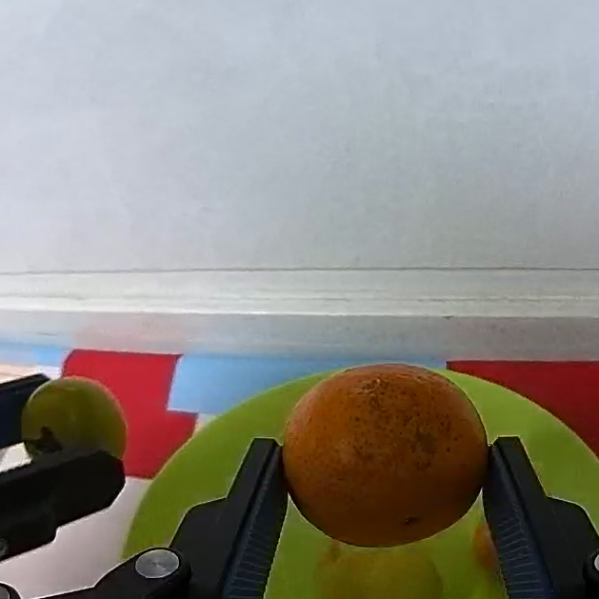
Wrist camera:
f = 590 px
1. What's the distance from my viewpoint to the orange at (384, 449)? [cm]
10.5 cm
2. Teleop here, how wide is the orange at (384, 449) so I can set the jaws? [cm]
4.0 cm
